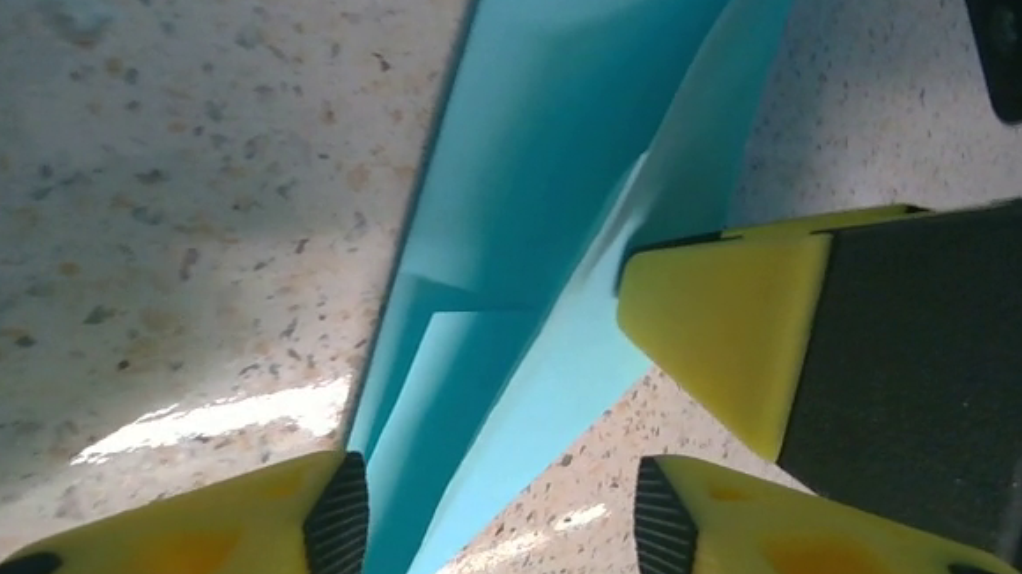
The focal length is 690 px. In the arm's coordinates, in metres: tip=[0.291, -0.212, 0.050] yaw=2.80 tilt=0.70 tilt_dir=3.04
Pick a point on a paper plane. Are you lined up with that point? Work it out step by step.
Paper plane: pixel (580, 129)
Going straight down, the gripper lands at: (358, 368)
Offset right in the image: about 0.052 m
Offset up in the image: about 0.038 m
Image right, in the arm's axes = (cos(yaw), sin(yaw)) = (cos(2.80), sin(2.80)) = (-0.942, 0.335)
Image up, in the arm's axes = (-sin(yaw), cos(yaw)) = (-0.335, -0.942)
Move = offset right * image right + offset up * image up = 0.052 * (-0.942, 0.335) + 0.038 * (-0.335, -0.942) = (-0.062, -0.018) m
Goal = tip + move = (0.291, -0.212) + (-0.062, -0.018) = (0.229, -0.230) m
Distance to move = sqrt((-0.062)^2 + (-0.018)^2) = 0.065 m
Lined up (within 0.02 m)? 0.065 >= 0.02, so no
